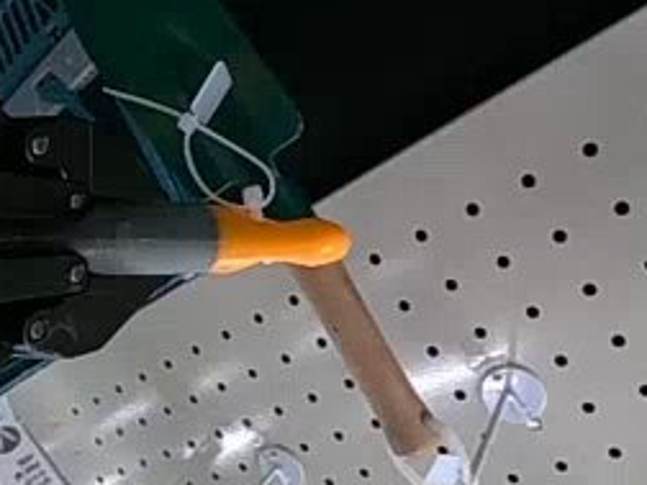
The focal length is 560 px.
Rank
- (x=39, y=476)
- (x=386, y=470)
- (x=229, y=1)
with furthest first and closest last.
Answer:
(x=39, y=476) > (x=386, y=470) > (x=229, y=1)

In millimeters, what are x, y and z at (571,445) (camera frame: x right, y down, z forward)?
(127, 105, 273)

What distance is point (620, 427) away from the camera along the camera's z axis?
0.846ft

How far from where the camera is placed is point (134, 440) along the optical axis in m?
0.42

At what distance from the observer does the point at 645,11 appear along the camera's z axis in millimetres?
194

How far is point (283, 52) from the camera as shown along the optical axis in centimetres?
26.8

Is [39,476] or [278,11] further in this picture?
[39,476]

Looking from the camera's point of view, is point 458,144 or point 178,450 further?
point 178,450

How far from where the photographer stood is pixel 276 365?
33.9 cm

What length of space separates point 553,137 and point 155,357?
0.939ft

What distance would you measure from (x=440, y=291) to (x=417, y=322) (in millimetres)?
23

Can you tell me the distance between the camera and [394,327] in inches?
11.54

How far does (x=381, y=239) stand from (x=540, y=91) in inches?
4.08

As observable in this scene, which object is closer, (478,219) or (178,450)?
(478,219)

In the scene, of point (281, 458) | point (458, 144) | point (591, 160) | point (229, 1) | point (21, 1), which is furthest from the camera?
point (281, 458)

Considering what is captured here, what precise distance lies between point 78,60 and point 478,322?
23.8 cm

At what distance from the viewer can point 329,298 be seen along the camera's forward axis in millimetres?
195

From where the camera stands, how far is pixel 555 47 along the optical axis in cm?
21.9

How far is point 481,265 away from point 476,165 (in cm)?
4.9

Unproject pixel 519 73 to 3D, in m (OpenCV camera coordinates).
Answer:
(0.084, -0.073, 0.229)

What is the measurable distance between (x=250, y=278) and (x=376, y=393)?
14.2cm

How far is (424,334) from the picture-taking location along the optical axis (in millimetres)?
286

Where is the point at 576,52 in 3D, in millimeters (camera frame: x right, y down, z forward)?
(101, -76, 210)
